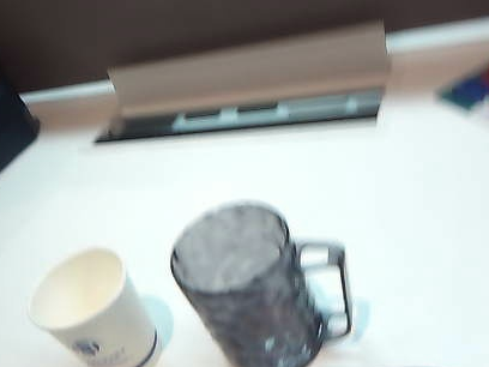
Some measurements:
### Going straight to the dark mug @ (239,271) from the paper cup @ (95,317), does the wrist move toward the image's left or right side?
Right.

### When swapping the paper cup @ (95,317) and the dark mug @ (239,271), which object travels toward the left of the frame: the dark mug @ (239,271) or the paper cup @ (95,317)?
The dark mug.

